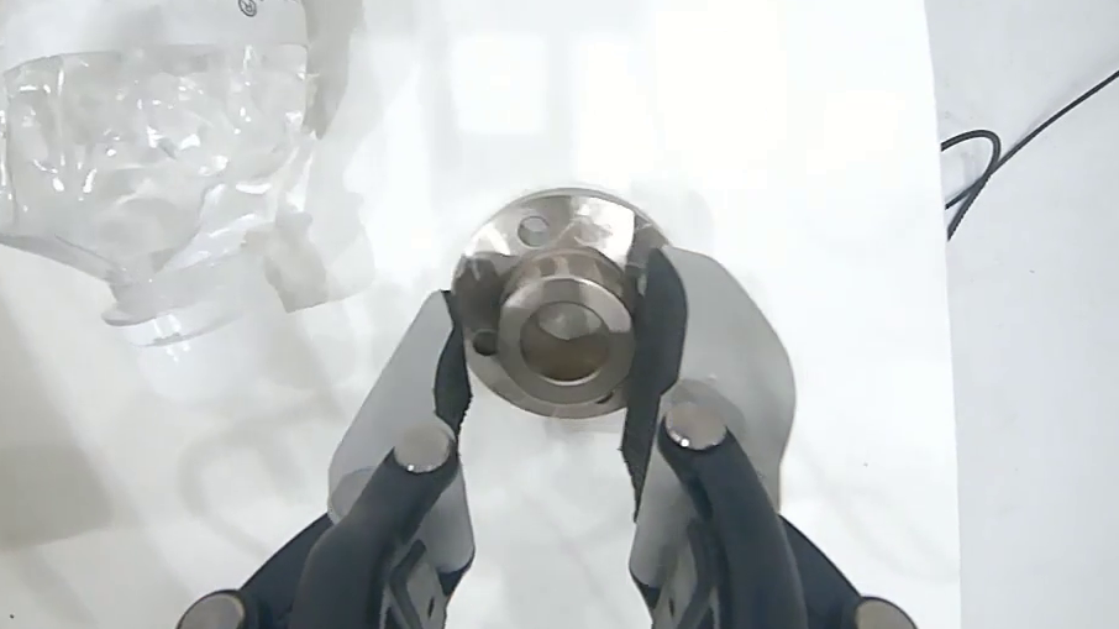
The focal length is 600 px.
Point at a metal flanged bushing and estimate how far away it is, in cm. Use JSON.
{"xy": [547, 279], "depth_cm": 11.7}
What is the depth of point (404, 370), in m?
0.101
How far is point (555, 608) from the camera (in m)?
0.182
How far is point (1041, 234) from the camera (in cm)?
74.1
